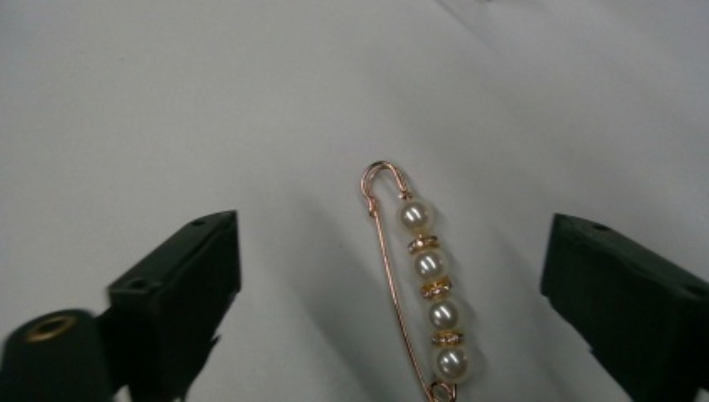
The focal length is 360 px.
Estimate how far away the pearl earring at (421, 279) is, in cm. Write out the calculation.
True size ≈ 1.8 cm
Opposite edges: (390, 288), (446, 273)
Size in the image = √((446 - 390)² + (288 - 273)²) = 58 px
Distance = focal length × true size / size in the image = 360 × 1.8 / 58 = 11.2 cm
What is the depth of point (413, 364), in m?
0.11
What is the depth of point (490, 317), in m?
0.10
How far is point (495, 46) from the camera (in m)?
0.13
